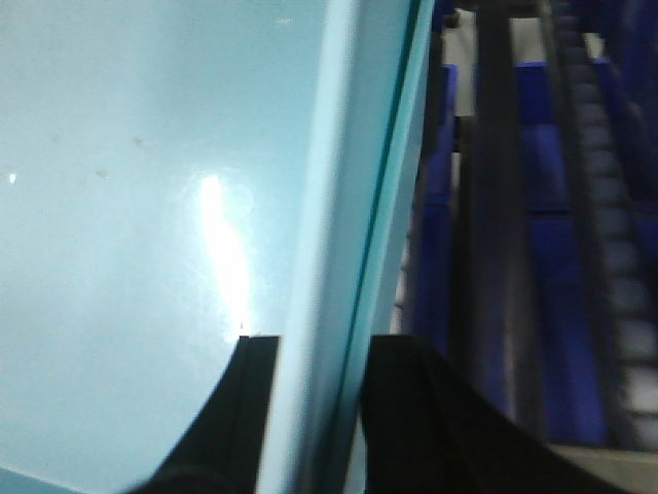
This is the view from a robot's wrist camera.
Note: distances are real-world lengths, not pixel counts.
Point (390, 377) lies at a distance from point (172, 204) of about 14 centimetres.
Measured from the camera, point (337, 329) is 10 centimetres away.
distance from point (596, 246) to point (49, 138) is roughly 38 centimetres
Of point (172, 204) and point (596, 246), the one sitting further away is point (596, 246).
